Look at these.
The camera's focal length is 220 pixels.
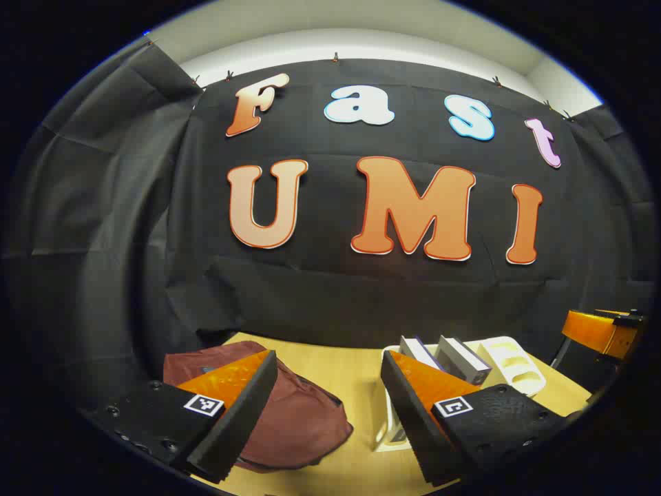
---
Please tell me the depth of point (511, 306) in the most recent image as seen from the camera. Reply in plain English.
The image puts point (511, 306) in the most recent image at a depth of 20.9 inches.
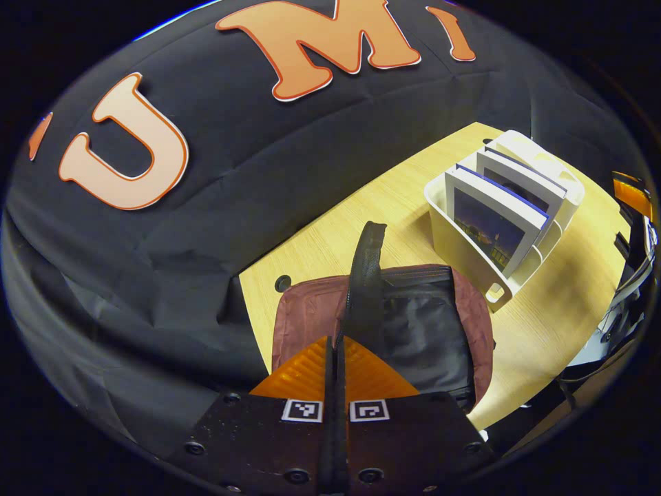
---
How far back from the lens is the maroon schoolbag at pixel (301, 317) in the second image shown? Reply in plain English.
Looking through the camera, the maroon schoolbag at pixel (301, 317) in the second image shown is about 15.1 inches away.
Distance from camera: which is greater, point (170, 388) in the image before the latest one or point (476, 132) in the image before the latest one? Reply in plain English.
Depth comparison of point (170, 388) in the image before the latest one and point (476, 132) in the image before the latest one: the farther is point (476, 132) in the image before the latest one.
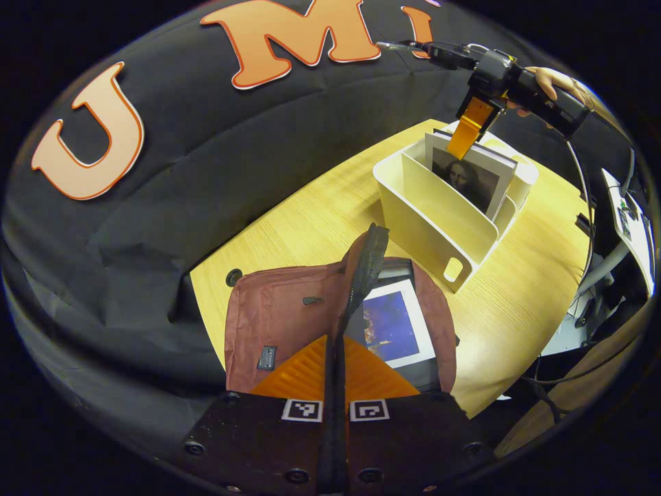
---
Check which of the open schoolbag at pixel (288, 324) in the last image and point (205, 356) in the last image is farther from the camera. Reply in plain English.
For the open schoolbag at pixel (288, 324) in the last image versus point (205, 356) in the last image, the deeper object is point (205, 356) in the last image.
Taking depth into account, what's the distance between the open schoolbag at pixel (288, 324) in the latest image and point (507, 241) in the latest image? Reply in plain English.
As the crow flies, the open schoolbag at pixel (288, 324) in the latest image to point (507, 241) in the latest image is 20.0 inches.
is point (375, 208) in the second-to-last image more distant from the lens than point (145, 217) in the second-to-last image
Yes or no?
yes
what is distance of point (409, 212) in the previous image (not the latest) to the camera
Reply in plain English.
The scene depth at point (409, 212) in the previous image (not the latest) is 21.2 inches.
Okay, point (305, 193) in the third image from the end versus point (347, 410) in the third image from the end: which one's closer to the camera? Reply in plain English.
Looking at point (305, 193) in the third image from the end and point (347, 410) in the third image from the end, what sits nearer the lens is point (347, 410) in the third image from the end.
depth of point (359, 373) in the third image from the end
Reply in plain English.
Looking through the camera, point (359, 373) in the third image from the end is about 21.1 inches away.
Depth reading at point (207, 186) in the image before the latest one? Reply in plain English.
The range from the camera to point (207, 186) in the image before the latest one is 14.8 inches.
